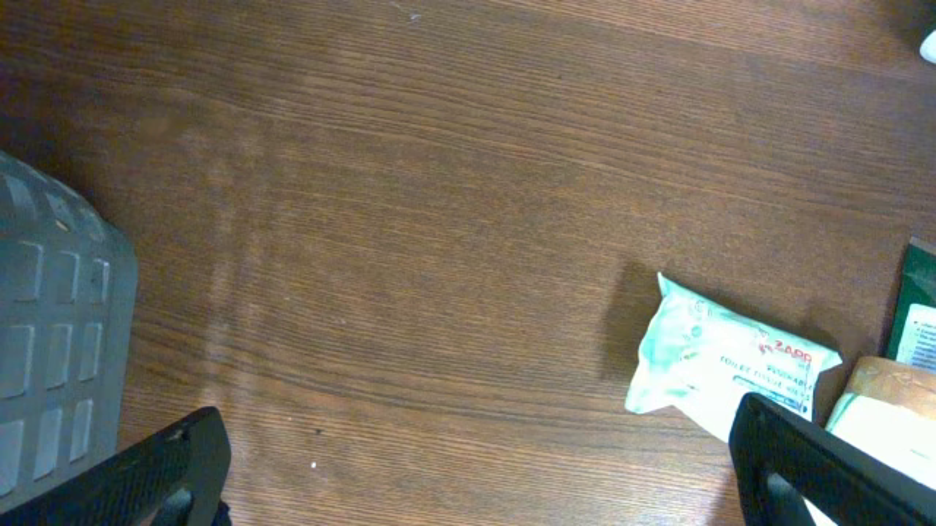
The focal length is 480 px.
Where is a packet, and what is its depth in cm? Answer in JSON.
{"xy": [717, 357], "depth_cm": 26.5}
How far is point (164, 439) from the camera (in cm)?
7.5
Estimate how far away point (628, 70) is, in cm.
32.1
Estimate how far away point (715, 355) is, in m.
0.27
